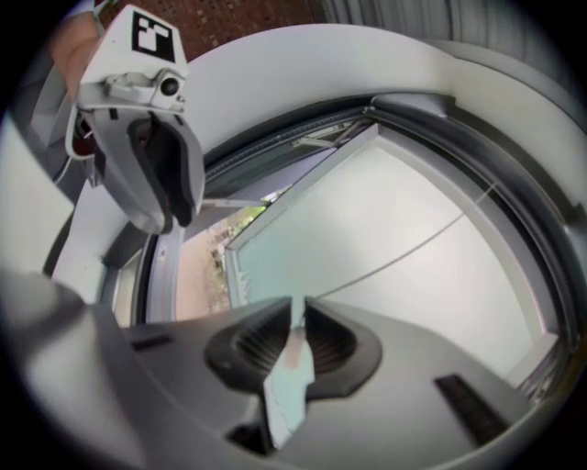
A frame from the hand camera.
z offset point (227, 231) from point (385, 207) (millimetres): 1814
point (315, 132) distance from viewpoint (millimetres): 350
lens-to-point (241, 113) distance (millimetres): 300
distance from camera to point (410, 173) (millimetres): 297
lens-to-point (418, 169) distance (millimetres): 284
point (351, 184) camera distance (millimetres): 393
